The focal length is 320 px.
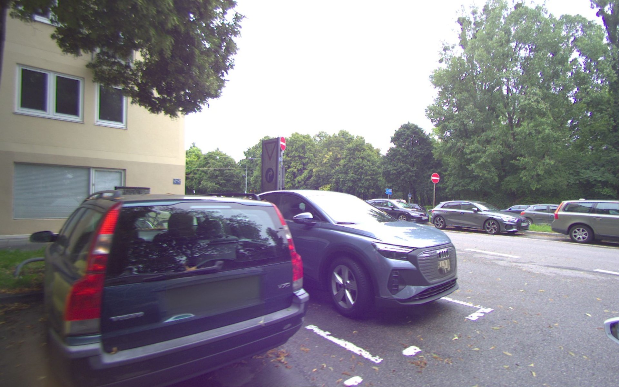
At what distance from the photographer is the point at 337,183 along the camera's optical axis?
69799mm

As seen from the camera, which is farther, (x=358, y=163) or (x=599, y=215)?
(x=358, y=163)

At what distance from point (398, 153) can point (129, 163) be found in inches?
1919

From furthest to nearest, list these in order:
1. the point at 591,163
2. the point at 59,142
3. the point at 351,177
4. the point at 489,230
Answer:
1. the point at 351,177
2. the point at 591,163
3. the point at 489,230
4. the point at 59,142

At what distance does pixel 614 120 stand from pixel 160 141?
5232 cm

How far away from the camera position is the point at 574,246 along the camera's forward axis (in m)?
10.3

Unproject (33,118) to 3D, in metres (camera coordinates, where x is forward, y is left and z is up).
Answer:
(9.57, 8.41, 2.23)

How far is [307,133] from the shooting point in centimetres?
7890

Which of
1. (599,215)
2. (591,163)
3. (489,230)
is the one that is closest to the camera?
(599,215)

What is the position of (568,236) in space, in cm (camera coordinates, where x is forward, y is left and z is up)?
(1154, -933, -141)

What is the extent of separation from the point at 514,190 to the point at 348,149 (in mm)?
30637

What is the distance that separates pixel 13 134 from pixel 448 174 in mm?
51890

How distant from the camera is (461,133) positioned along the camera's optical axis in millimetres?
47667

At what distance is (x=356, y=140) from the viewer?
65.8m

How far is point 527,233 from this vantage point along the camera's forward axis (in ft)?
45.8

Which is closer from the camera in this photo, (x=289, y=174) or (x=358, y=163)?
(x=358, y=163)

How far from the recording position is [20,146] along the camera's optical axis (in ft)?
30.9

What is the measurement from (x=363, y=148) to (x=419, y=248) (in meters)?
63.9

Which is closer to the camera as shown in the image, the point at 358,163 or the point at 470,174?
the point at 470,174

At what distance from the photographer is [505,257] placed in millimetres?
8175

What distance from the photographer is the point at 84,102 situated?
10.4 metres

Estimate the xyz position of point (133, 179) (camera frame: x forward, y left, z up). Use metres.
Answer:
(11.37, 6.39, 0.55)

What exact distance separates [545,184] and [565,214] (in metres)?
34.8
